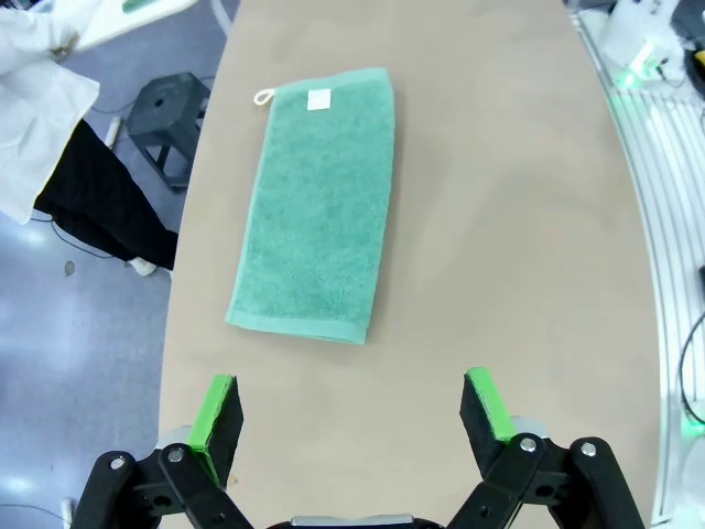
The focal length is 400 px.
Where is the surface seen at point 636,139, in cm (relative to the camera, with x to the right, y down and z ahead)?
(52.4, -24.4, 57.1)

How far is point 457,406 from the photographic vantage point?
38.5 centimetres

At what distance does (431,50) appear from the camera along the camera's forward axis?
519mm

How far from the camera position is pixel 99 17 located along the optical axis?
0.769m

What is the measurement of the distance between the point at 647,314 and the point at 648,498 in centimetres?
21.8

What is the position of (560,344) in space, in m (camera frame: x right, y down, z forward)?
(0.225, 0.077, 0.383)

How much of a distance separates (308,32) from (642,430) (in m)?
0.730

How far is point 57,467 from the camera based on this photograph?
1370 millimetres

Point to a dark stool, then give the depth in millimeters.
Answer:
[163,108], 1229 millimeters

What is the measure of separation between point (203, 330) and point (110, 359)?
1.349m

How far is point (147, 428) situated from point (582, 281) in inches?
61.16

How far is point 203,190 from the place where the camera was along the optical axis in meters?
0.513

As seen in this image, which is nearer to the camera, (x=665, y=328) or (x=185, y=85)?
(x=665, y=328)

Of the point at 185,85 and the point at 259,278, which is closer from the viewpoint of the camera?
the point at 259,278

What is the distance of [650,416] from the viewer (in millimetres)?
338

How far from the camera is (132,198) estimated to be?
1.093m

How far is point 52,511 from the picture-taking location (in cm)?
131.0
